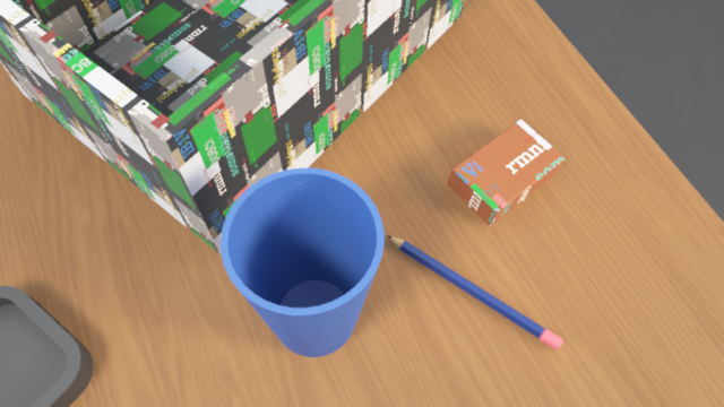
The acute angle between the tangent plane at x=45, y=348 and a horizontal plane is 0 degrees.
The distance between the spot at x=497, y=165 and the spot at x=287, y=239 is 6 inches.
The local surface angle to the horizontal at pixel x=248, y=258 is 84 degrees.
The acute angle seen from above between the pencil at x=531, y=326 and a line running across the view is 35 degrees.
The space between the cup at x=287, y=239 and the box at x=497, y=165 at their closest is 4 inches.
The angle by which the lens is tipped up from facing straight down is 29 degrees.
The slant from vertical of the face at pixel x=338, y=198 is 6 degrees.
